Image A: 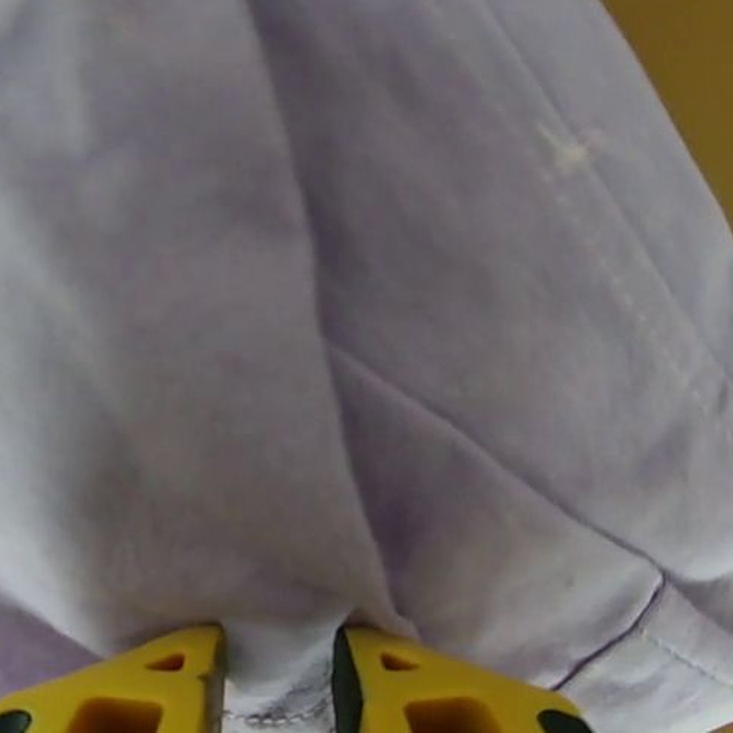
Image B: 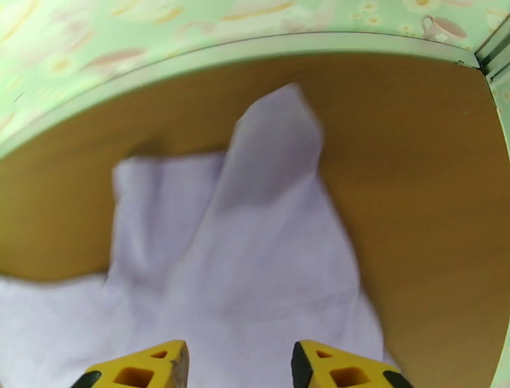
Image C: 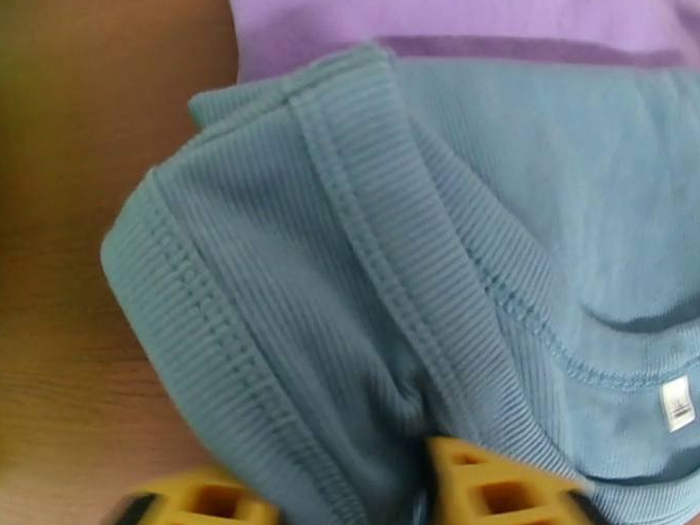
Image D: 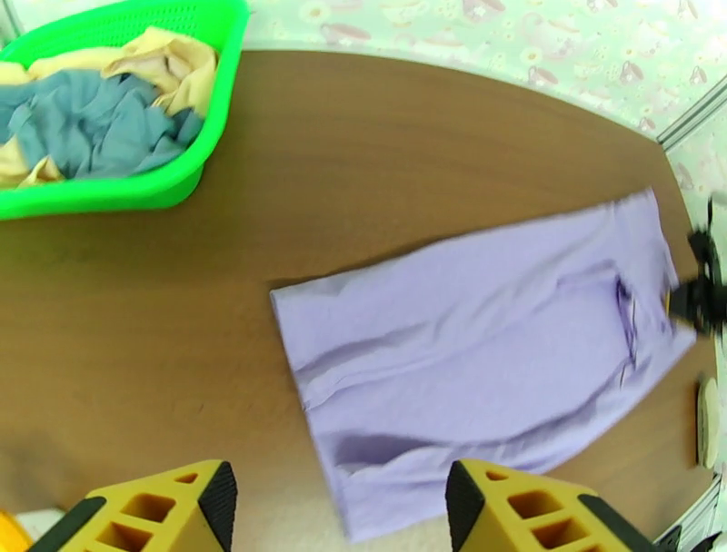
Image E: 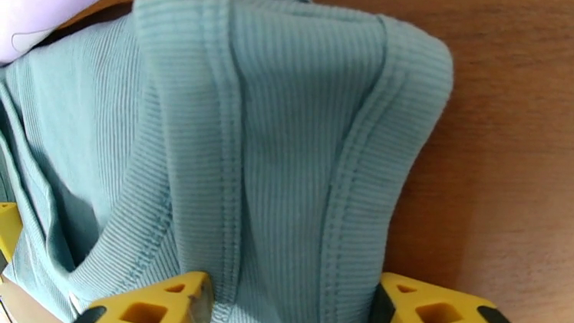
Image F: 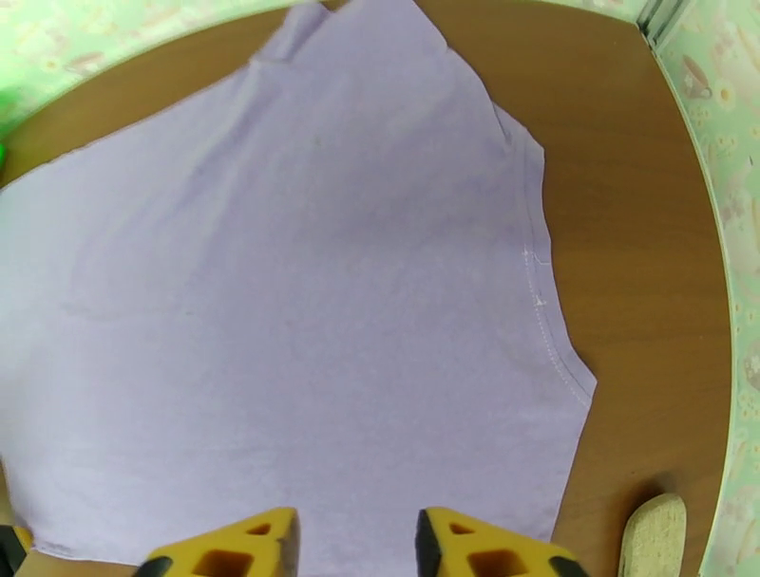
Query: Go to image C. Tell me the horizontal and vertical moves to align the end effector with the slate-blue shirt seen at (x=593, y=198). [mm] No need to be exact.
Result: 64 millimetres to the right, 42 millimetres up.
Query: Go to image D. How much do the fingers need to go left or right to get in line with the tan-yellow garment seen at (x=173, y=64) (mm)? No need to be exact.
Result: 172 millimetres to the left.
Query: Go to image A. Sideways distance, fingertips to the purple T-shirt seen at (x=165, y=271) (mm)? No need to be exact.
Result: 18 millimetres to the left.
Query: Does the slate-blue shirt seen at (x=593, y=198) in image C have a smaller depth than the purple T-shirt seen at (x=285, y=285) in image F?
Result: Yes.
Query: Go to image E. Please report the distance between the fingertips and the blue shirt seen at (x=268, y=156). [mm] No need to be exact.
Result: 45 millimetres.
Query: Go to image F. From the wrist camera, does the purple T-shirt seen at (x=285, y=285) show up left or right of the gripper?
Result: Left.
